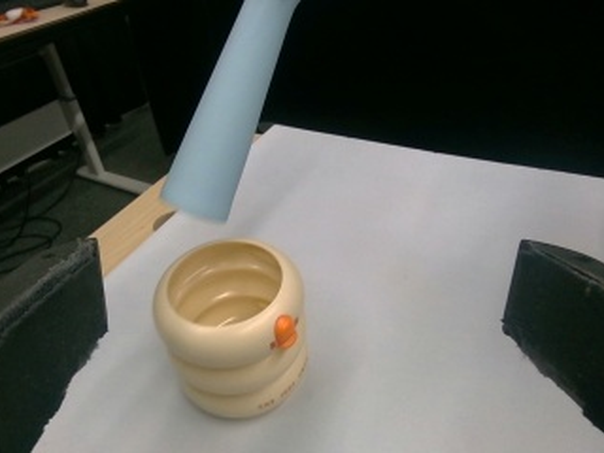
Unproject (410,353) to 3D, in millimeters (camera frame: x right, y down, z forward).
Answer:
(87, 103, 340)

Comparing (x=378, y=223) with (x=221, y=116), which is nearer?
(x=221, y=116)

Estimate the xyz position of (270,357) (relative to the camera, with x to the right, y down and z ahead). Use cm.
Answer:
(-2.1, 8.5, 26.4)

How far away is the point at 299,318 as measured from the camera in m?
0.268

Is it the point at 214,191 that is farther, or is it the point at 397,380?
the point at 397,380

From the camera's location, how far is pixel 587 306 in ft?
0.242

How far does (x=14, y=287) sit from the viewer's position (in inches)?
2.38

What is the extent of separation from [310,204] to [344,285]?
0.446ft

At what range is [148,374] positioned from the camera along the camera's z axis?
0.328 metres

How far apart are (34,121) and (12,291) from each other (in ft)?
6.145

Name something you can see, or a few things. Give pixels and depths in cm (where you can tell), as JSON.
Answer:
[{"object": "blue handle", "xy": [233, 104], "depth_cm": 16.8}, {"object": "pot", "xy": [233, 319]}]

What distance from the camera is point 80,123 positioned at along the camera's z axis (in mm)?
1702

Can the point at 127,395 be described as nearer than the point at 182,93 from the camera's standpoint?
Yes

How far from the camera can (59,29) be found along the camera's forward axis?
1025 millimetres

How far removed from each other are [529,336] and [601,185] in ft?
1.701

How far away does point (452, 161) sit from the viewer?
1.840 feet

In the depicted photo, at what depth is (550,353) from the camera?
0.266ft

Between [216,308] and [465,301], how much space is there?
0.222 metres
